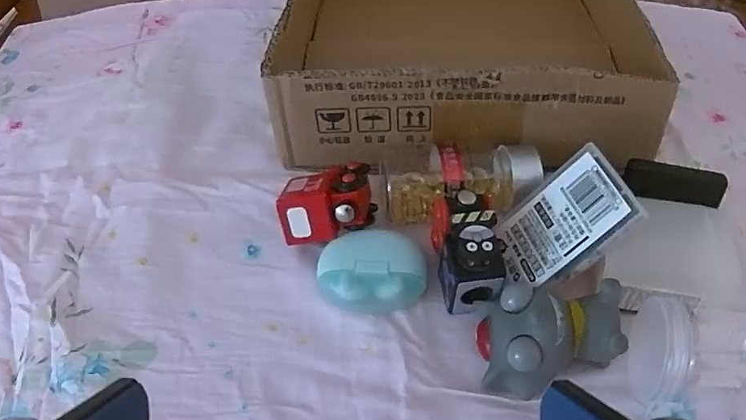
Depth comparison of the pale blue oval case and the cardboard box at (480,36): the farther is the cardboard box.
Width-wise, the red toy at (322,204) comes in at 5.1 cm.
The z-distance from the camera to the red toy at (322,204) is 31.9 cm.
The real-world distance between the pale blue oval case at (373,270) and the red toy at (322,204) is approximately 4.4 cm.
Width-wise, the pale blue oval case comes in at 5.8 cm.
